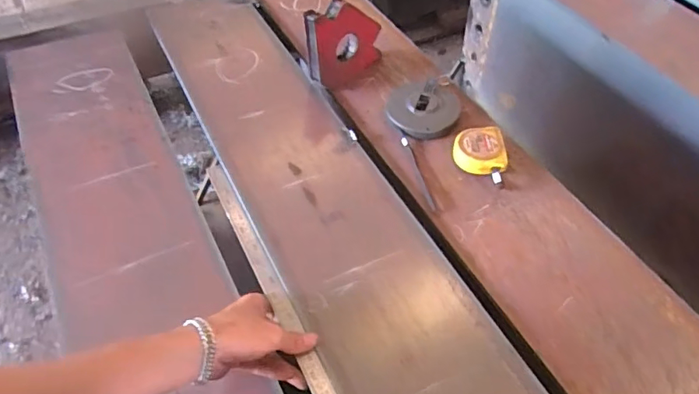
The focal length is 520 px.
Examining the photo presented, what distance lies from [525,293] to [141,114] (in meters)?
0.58

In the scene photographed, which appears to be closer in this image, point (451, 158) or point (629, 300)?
point (629, 300)

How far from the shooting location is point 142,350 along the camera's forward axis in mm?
409

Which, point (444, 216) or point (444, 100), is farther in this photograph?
point (444, 100)

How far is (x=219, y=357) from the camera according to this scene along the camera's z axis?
442 millimetres

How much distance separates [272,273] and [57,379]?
0.795ft

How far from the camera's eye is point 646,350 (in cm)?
54.5

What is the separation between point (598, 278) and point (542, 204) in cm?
11.9

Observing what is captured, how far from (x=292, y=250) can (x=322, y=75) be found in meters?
0.34

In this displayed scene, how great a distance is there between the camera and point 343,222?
0.64m

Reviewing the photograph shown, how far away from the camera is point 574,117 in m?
1.33

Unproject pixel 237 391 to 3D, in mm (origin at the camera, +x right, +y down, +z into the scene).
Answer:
(-111, 191, 515)

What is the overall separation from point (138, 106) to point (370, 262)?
432 millimetres

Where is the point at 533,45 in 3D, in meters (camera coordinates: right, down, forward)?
(0.464, -0.382, 1.321)

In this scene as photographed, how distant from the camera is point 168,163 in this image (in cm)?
70.0

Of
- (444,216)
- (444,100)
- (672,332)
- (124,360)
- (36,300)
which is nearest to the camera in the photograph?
(124,360)

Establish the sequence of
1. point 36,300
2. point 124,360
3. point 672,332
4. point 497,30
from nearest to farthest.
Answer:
point 124,360 < point 672,332 < point 497,30 < point 36,300

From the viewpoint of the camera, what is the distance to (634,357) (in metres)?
0.54

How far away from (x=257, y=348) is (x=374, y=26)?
1.808 feet

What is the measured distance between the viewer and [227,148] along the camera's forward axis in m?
0.73

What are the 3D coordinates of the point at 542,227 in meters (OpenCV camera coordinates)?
(0.239, 0.038, 0.651)

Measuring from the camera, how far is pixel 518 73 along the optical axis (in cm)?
141.4

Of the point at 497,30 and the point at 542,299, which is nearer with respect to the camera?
the point at 542,299
